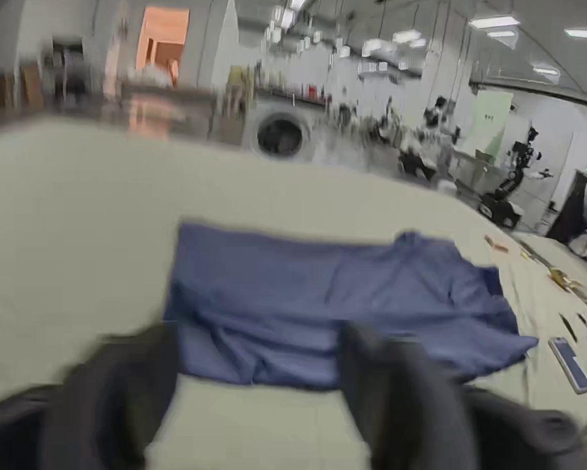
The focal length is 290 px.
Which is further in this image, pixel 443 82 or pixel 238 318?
pixel 443 82

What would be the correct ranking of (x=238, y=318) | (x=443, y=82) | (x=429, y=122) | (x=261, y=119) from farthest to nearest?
(x=443, y=82) → (x=429, y=122) → (x=261, y=119) → (x=238, y=318)

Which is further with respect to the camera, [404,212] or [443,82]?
[443,82]

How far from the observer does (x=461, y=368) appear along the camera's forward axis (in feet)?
1.156

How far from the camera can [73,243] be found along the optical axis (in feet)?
1.117

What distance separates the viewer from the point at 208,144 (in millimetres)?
1024

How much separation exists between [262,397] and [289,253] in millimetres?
273

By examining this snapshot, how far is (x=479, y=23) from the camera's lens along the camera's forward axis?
12.855 feet

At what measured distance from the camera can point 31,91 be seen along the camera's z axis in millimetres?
3116

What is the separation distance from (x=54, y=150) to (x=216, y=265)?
63.1cm

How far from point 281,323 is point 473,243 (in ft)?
2.479

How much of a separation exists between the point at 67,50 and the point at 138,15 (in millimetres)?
2141

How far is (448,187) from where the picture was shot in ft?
14.007

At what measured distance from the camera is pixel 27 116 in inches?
102.58

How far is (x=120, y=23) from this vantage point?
14.436 feet

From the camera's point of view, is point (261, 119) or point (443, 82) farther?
point (443, 82)

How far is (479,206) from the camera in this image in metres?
3.931

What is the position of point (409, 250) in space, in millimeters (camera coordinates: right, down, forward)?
(248, 38, 594)

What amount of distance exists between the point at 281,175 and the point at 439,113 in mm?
4766

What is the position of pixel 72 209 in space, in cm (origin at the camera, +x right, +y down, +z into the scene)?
(-38.7, -3.4, 40.6)

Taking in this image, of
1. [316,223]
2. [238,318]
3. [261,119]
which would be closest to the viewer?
[238,318]

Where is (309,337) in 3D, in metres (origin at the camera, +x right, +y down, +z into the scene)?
(0.021, 0.123, 0.334)

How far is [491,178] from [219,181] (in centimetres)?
553.9
